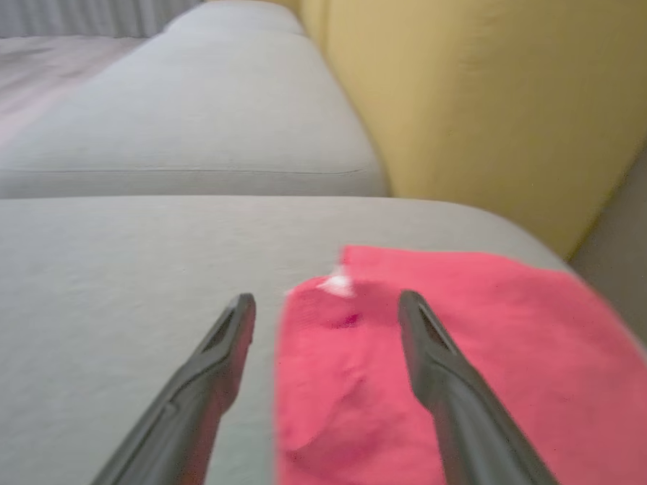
**If I'm looking through this camera, how far away is the spot at [408, 66]? No need to be exact.**
516 mm

**Give the depth of the spot at [55, 28] relative to the camera. No need to be exact.**
2945 mm

**Looking at this photo, would you say the spot at [35, 336] is nearer to the camera than the spot at [203, 427]?**
no

**Compute the norm of the vector from the spot at [84, 316] to the spot at [408, 66]. No need to be exact.**
497 mm

**Can you tell how far the spot at [84, 316] is from the camera? No need to be exact.**
204 mm

